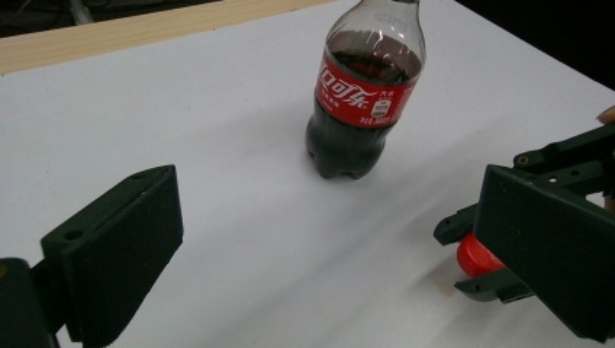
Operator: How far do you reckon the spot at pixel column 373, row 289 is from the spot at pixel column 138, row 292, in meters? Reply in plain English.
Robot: The 3D distance between the spot at pixel column 373, row 289 and the spot at pixel column 138, row 292 comes to 0.160 m.
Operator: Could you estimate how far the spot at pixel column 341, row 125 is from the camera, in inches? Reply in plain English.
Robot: The distance between the lens and the spot at pixel column 341, row 125 is 8.1 in.
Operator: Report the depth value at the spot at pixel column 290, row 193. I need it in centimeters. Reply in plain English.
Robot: Looking through the camera, the spot at pixel column 290, row 193 is about 23.6 cm away.
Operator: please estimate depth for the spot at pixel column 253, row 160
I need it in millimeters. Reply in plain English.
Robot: The z-distance from the camera to the spot at pixel column 253, row 160 is 250 mm.
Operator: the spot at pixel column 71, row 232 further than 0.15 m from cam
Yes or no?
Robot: No
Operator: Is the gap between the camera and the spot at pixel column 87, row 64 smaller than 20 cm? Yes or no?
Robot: No
